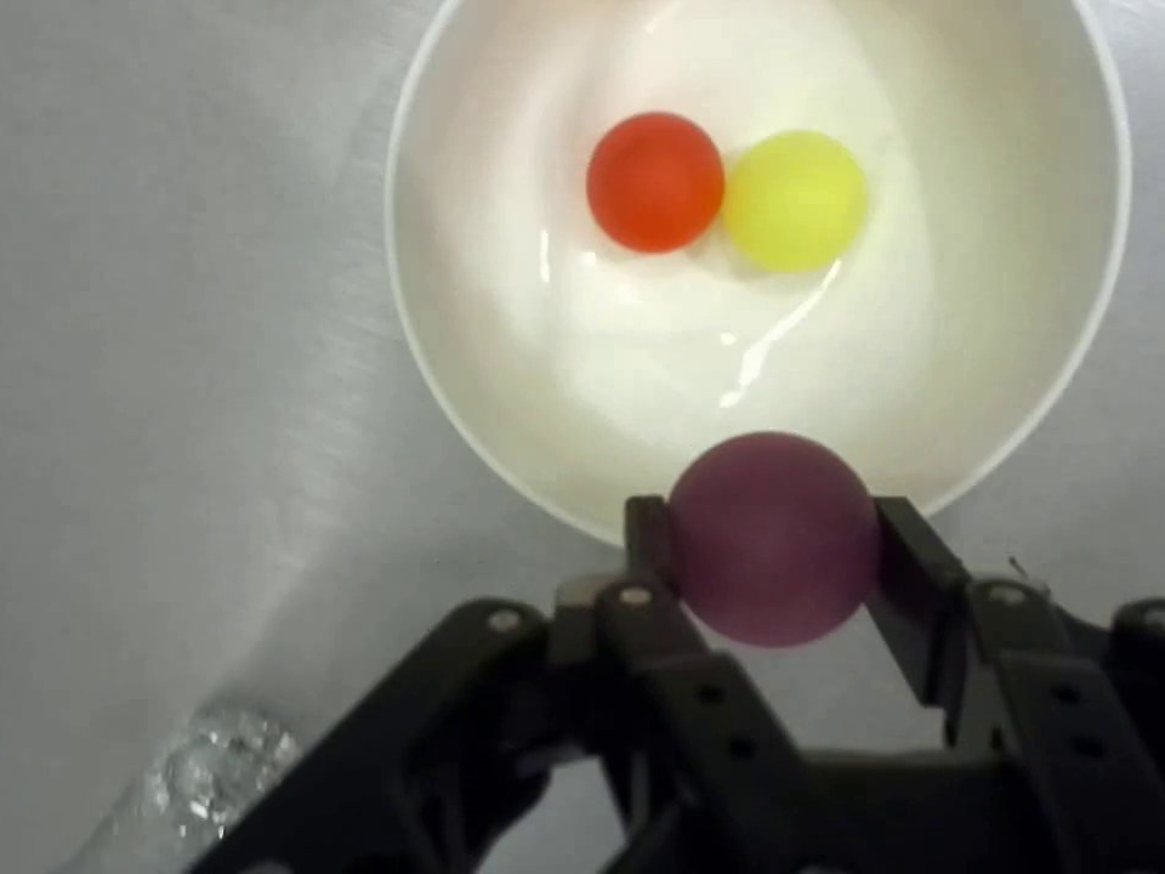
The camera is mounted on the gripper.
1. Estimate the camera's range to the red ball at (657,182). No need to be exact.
The photo places the red ball at (657,182) at a depth of 24 cm.
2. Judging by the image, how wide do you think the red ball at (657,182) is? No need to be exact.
The red ball at (657,182) measures 4 cm across.
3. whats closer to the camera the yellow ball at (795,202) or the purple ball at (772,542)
Of the yellow ball at (795,202) and the purple ball at (772,542), the one in front from the camera's view is the purple ball.
